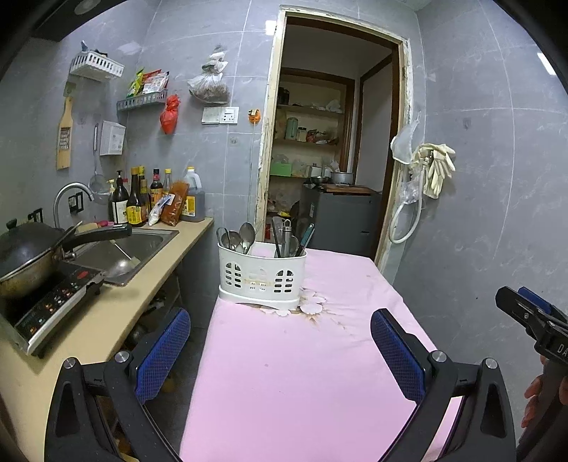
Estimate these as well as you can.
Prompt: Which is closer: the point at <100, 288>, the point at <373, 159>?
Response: The point at <100, 288>.

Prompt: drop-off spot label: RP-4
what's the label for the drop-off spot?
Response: it's RP-4

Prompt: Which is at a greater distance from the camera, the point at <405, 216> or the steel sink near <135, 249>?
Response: The point at <405, 216>.

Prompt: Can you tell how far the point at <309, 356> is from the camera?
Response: 34.7 centimeters.

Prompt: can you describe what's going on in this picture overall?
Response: it's a kitchen with grey tiled walls, a counter with a sink and cooktop along the left, and a table with a pink top in the middle. black and blue grippers reach in from the bottom, and another one is held up by a hand at the right edge. an open doorway at the back leads to another room with shelves.

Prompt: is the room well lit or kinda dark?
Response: it's brightly and pretty evenly lit, though the room past the doorway is dimmer.

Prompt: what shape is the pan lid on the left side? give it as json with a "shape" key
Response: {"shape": "round"}

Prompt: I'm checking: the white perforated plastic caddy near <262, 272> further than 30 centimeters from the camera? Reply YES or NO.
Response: YES.

